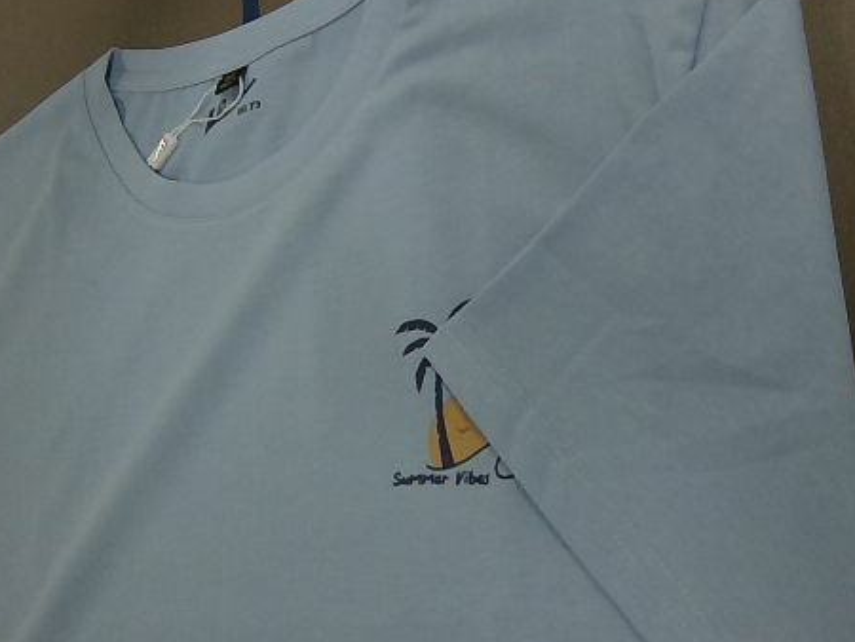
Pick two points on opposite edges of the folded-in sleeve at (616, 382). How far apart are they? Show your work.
Actual size ≈ 13.1 cm
Endpoints: (474, 419), (845, 324)
Apparent size = sqrt((845 - 474)^2 + (419 - 324)^2) = 383 px
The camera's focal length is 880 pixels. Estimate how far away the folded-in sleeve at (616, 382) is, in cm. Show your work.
Depth = focal length * actual size / apparent size = 880 * 13.1 / 383 = 30.1 cm
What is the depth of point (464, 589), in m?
0.309
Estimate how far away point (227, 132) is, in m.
0.420
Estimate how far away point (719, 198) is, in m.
0.307
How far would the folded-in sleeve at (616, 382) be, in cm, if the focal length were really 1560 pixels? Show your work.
Depth = focal length * actual size / apparent size = 1560 * 13.1 / 383 = 53.4 cm
